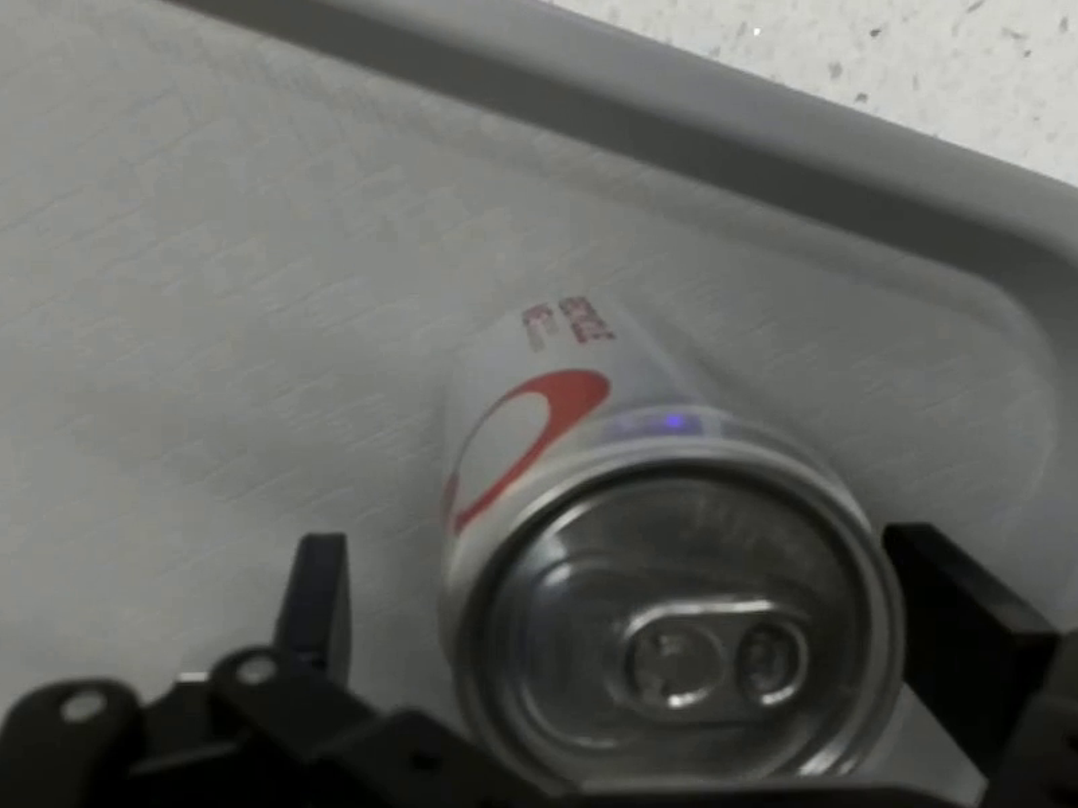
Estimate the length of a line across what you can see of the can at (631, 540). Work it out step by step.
Real size ≈ 5.1 cm
Endpoints: (444, 547), (872, 532)
Size in pixels = √((872 − 444)² + (547 − 532)²) = 428 px
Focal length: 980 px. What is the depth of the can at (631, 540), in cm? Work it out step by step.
Distance = focal length × real size ÷ size in pixels = 980 × 5.1 ÷ 428 = 11.7 cm
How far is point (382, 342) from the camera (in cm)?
21.2
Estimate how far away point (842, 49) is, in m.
0.195
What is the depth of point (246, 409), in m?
0.217
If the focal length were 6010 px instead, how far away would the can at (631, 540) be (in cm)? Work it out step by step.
Distance = focal length × real size ÷ size in pixels = 6010 × 5.1 ÷ 428 = 71.6 cm
